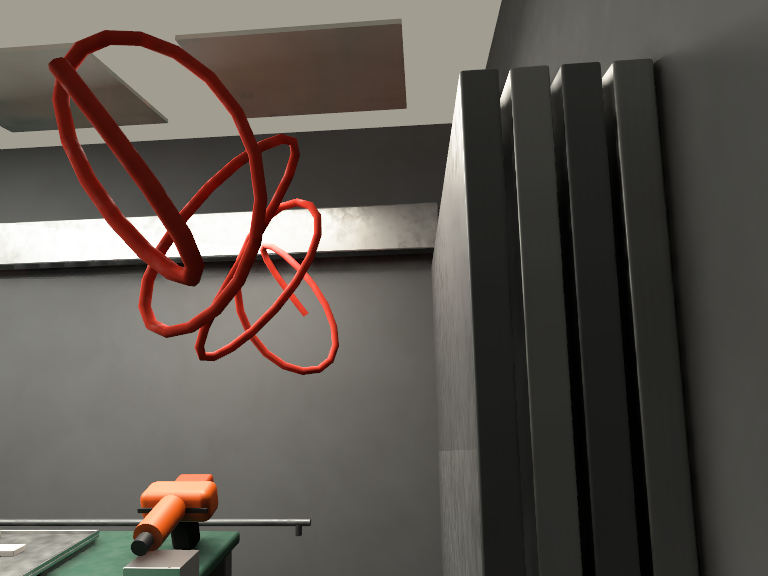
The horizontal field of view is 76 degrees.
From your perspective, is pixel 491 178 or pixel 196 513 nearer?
pixel 491 178

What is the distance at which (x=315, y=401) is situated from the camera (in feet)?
8.85

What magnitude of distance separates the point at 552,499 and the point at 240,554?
8.315 feet

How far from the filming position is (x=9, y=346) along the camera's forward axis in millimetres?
2863

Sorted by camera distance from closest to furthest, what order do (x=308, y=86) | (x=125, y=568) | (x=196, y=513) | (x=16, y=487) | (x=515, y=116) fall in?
(x=515, y=116) < (x=125, y=568) < (x=196, y=513) < (x=308, y=86) < (x=16, y=487)

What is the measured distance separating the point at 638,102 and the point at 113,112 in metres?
2.63

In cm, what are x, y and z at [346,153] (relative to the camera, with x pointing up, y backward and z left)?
(77.9, -283.2, 21.7)

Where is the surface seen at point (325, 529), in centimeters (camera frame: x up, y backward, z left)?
(-129.4, -262.1, 31.3)

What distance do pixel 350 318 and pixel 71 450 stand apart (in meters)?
1.75

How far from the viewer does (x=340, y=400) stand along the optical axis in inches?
105.78

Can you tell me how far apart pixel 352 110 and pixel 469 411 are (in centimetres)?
218.6

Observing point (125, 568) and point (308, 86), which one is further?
point (308, 86)

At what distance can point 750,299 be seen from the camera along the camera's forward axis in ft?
1.64

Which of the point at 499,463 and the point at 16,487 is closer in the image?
the point at 499,463

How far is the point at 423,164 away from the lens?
2.79m

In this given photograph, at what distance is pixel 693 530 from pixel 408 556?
2.28 metres

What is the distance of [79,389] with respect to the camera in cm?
280.4

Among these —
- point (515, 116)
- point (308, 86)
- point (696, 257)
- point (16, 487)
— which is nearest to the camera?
point (696, 257)

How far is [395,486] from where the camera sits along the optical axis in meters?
2.62

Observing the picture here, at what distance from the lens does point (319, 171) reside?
2.83 meters

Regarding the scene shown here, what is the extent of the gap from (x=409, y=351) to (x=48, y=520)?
71.17 inches

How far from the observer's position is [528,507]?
0.66 m

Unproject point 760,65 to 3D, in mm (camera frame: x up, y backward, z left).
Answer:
(216, -475, -365)
